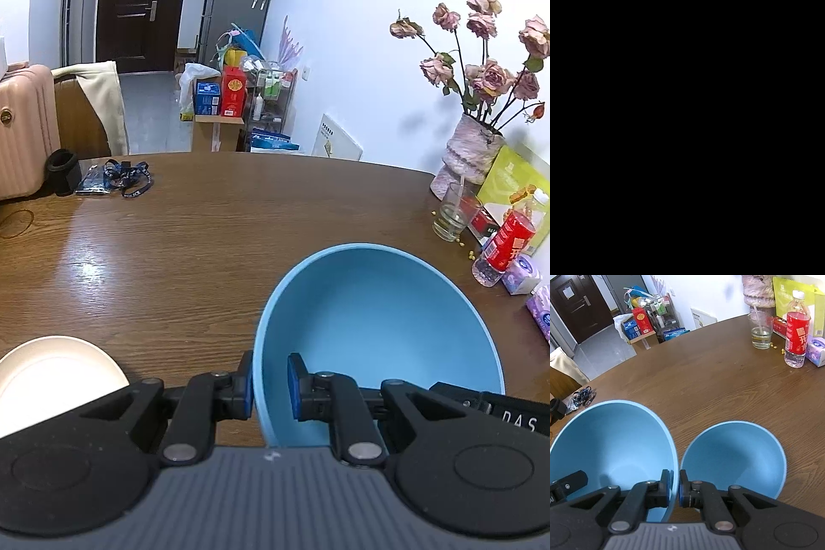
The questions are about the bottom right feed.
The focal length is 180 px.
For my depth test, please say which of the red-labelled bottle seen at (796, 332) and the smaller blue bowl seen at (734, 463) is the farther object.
The farther one is the red-labelled bottle.

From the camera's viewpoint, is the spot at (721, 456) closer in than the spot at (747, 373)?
yes

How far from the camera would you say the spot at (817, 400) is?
13.9 inches, roughly.

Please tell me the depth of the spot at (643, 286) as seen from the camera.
That's 93.0 inches.

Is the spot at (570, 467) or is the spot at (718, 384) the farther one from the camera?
Farther: the spot at (718, 384)

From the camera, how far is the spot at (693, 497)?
It's 3.4 inches away.

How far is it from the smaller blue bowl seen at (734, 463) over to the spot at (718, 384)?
Best guess: 10.1 inches.

